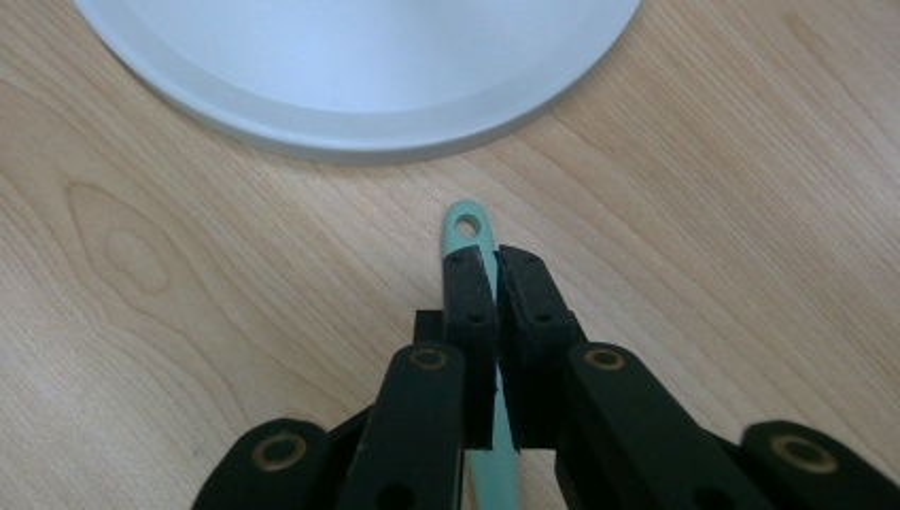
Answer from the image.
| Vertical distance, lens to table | 145mm |
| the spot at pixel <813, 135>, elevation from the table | 0mm |
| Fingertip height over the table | 33mm |
